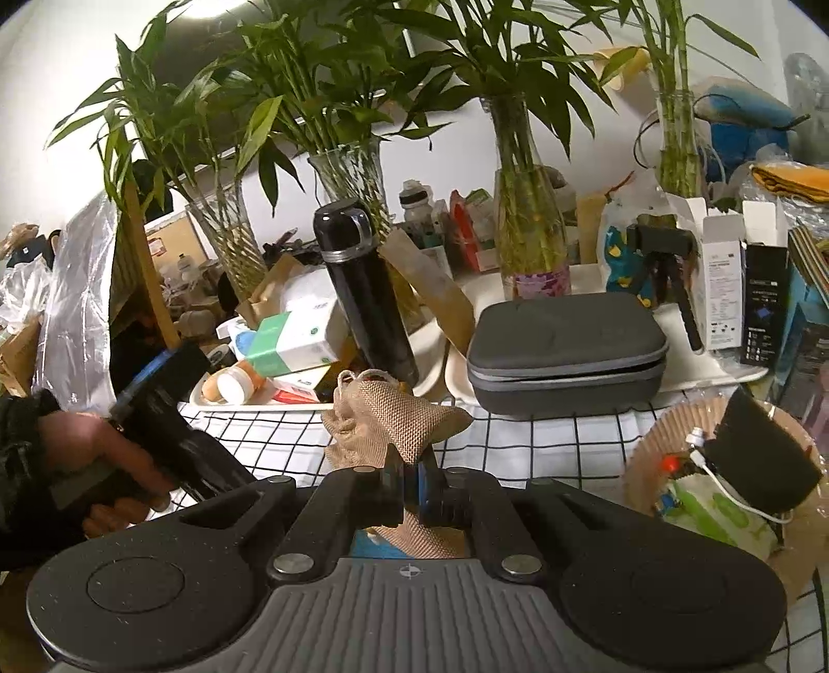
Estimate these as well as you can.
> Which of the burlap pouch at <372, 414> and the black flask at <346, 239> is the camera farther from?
the black flask
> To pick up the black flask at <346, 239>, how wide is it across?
about 2.3 in
